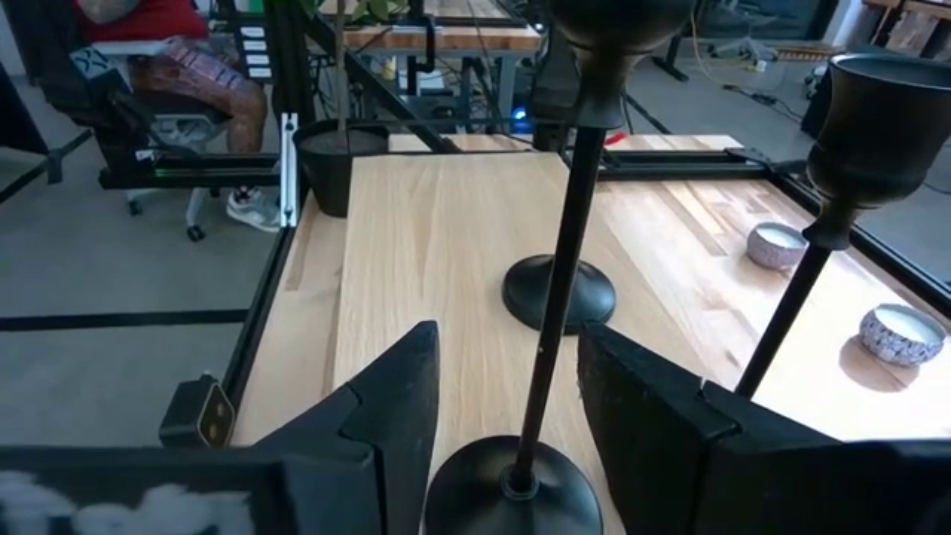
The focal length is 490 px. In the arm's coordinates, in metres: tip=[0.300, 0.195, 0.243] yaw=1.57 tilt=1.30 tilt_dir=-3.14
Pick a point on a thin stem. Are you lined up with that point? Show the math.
Thin stem: at (547, 349)
Spot straight below the gripper: below the picture
Gap right in the picture ≈ 0.008 m
Gap up in the picture ≈ 0.011 m
Picture right, in the arm's axes = (cos(yaw), sin(yaw)) = (cos(1.57), sin(1.57)) = (0.001, 1.000)
Picture up, in the arm's axes = (-sin(yaw), cos(yaw)) = (-1.000, 0.001)
Move = gap right × picture right + gap up × picture up = 0.008 × (0.001, 1.000) + 0.011 × (-1.000, 0.001) = (-0.011, 0.008) m
Goal = tip + move = (0.300, 0.195) + (-0.011, 0.008) = (0.289, 0.203) m
Length of the move = √((-0.011)² + 0.008²) = 0.014 m
Lined up (within 0.02 m)? 0.014 < 0.02, so yes
